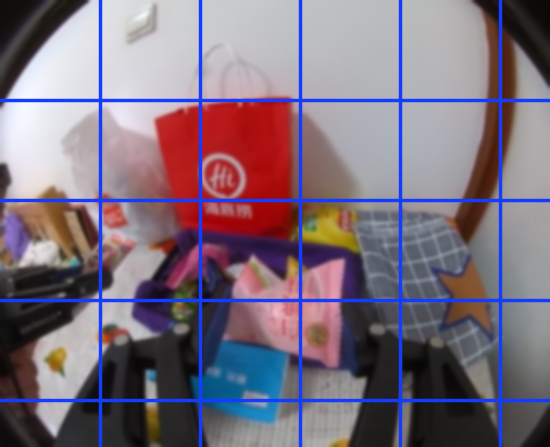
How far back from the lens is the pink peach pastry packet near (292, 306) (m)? It's roughly 0.099 m from the lens.
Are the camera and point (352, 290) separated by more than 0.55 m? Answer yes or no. No.
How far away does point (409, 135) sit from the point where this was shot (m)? 0.344 m or so.
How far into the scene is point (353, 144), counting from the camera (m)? It's roughly 0.381 m from the lens.
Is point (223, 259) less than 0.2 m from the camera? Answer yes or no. No.
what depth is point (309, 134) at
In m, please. Somewhere near 0.382 m.
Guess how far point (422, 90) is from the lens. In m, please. 0.274 m, roughly.
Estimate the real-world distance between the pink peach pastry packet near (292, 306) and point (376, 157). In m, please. Around 0.402 m, point to point.
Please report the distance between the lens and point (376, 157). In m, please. Point (376, 157) sits about 0.390 m away.
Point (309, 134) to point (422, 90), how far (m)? My estimate is 0.264 m.
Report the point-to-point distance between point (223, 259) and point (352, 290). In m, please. About 0.219 m.
